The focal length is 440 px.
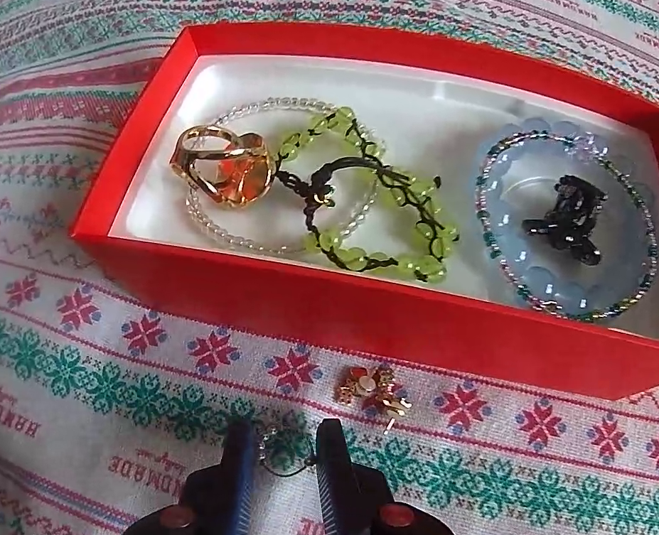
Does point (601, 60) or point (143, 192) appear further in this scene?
point (601, 60)

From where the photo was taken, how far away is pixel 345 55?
0.464 feet

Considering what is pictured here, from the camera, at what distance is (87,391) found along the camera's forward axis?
0.439 feet

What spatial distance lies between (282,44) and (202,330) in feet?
0.348

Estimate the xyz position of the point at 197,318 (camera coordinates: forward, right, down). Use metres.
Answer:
(0.146, -0.046, 0.017)

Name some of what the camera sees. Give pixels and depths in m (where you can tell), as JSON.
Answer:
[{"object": "open red box", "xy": [356, 312], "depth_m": 0.106}, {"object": "black clip", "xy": [566, 214], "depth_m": 0.109}, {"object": "small silver ring", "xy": [281, 450]}, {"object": "blue bracelet", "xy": [569, 277]}, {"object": "orange stone", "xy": [225, 171], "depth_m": 0.122}, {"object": "green bead bracelet", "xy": [371, 206]}]

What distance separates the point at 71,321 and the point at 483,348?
0.139 m

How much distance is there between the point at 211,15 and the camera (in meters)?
0.205

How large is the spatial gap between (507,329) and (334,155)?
0.232ft

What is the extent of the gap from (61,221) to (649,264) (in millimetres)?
211

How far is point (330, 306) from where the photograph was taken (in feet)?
0.349

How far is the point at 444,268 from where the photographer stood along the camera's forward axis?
113 millimetres

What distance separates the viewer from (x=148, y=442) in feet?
0.422

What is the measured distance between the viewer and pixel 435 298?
89 millimetres

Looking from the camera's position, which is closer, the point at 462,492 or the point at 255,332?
the point at 462,492

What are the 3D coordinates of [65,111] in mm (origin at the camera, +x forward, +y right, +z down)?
(183, -130, -84)

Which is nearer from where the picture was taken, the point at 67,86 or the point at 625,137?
the point at 625,137

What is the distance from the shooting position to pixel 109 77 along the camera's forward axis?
19.8 cm
